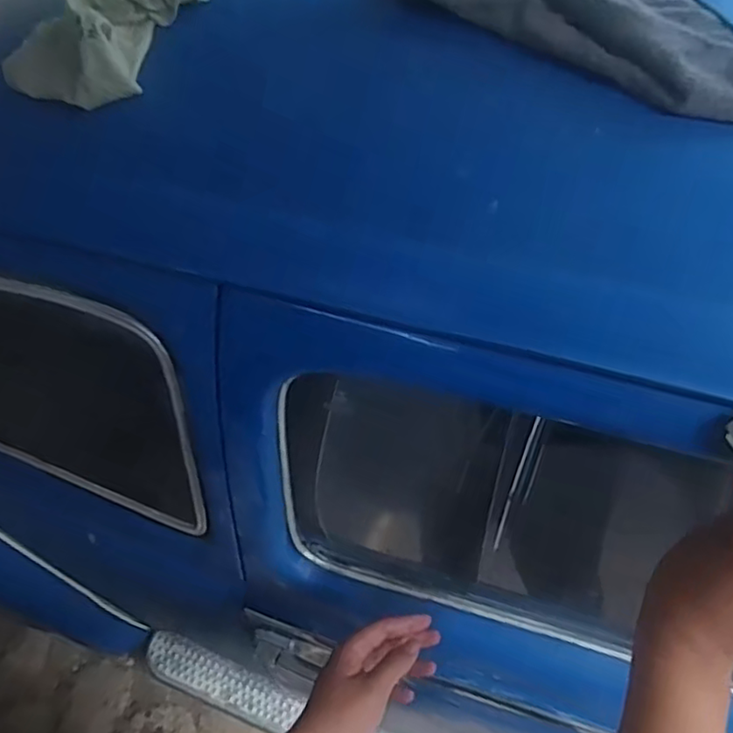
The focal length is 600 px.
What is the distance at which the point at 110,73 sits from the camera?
49.3 centimetres

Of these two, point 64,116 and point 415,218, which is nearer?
point 64,116

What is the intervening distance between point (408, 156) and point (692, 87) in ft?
1.006

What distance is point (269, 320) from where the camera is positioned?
1.655 feet

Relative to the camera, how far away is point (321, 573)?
2.281 feet

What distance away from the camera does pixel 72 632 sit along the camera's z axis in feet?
4.826

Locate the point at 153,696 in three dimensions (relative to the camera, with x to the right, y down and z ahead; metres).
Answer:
(-0.514, 0.795, 1.459)

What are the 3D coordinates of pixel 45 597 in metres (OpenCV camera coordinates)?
(-0.802, 0.577, 1.498)

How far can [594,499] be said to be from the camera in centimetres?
114.6

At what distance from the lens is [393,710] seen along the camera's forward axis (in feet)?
4.331

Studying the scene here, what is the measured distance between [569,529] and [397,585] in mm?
587

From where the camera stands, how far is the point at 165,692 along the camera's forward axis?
1.465 m

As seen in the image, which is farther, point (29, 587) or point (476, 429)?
point (29, 587)

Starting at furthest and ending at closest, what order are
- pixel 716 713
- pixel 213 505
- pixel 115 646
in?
pixel 115 646 → pixel 213 505 → pixel 716 713

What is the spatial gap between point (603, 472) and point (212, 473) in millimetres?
804

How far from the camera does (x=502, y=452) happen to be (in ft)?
4.184

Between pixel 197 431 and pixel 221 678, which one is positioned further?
pixel 221 678

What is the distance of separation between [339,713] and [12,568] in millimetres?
1371

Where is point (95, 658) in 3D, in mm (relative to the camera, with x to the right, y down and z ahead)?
(-656, 706, 1461)

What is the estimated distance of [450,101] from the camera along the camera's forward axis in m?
0.662

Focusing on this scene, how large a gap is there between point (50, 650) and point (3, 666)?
4.98 inches

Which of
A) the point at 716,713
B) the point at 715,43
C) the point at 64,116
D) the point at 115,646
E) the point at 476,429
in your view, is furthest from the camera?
the point at 115,646

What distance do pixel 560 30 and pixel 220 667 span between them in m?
1.266
